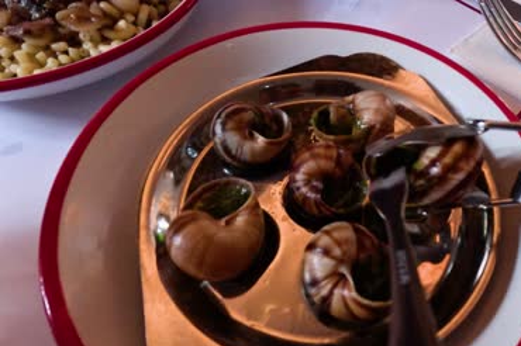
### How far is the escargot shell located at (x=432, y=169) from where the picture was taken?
About 29.1 cm from the camera.

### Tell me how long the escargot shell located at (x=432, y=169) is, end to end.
Roughly 3.8 cm at its longest.

